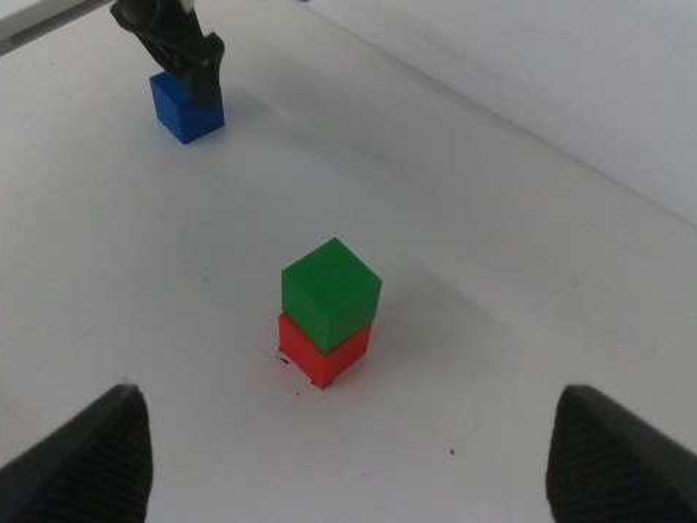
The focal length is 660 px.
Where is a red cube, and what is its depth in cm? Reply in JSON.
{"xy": [327, 356], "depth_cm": 47.4}
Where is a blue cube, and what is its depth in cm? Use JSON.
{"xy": [185, 108], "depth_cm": 62.0}
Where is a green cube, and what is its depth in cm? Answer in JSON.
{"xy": [333, 285], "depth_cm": 43.7}
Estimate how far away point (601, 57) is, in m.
0.575
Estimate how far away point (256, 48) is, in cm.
74.1
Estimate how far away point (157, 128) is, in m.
0.661
